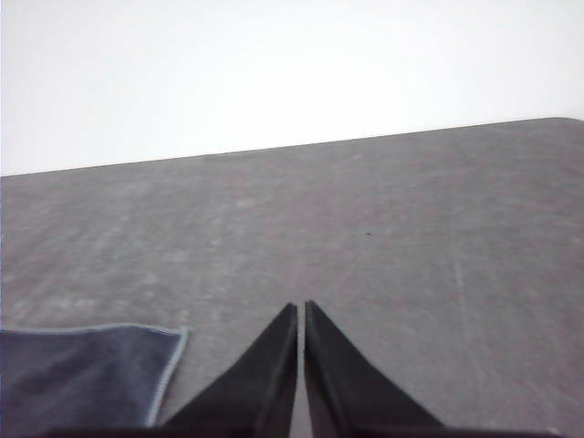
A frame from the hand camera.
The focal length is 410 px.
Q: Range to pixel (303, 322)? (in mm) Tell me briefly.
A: From the lens, pixel (303, 322) is about 316 millimetres away.
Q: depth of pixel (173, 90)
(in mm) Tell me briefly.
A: Seen from the camera, pixel (173, 90) lies at a depth of 695 millimetres.
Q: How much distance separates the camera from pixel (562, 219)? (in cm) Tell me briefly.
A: The camera sees pixel (562, 219) at a depth of 46.5 centimetres.
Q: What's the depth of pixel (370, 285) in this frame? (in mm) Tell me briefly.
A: From where the picture was taken, pixel (370, 285) is about 413 millimetres away.
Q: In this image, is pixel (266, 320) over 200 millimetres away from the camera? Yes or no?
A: yes
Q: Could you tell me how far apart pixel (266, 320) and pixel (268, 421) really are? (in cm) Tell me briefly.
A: distance from pixel (266, 320) to pixel (268, 421) is roughly 32.8 centimetres
